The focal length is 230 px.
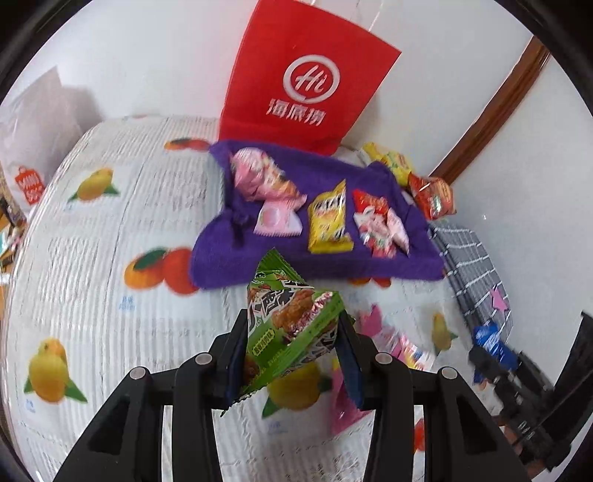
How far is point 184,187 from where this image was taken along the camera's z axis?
262 millimetres

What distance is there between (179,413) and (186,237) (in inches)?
8.16

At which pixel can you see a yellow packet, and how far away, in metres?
(328, 219), 0.262 metres

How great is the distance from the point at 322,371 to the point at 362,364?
0.14m

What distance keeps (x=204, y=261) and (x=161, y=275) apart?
0.166 ft

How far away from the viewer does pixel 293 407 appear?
16.9 centimetres

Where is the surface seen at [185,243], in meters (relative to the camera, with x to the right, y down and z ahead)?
(-0.113, -0.015, 0.222)

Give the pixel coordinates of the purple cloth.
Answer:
(259,256)

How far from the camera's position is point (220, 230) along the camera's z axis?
0.663ft

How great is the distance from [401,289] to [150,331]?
0.31 metres

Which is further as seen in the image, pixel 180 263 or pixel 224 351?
pixel 180 263

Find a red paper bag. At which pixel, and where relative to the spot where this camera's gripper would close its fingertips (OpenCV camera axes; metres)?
[300,82], offset (0.012, -0.294, 0.132)

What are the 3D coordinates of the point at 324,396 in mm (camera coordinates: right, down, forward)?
(30, 131, 184)

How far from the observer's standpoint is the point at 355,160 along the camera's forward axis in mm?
488

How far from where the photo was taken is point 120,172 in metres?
0.23

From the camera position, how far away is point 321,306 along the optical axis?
0.283 ft

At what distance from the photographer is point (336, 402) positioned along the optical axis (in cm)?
18.1

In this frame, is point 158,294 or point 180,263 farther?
point 180,263

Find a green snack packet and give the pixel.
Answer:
(287, 323)

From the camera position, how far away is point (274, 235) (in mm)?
263

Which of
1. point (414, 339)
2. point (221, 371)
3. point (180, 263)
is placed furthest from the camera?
point (414, 339)

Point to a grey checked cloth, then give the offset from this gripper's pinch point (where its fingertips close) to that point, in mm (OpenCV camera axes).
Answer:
(471, 267), offset (393, -13, 257)
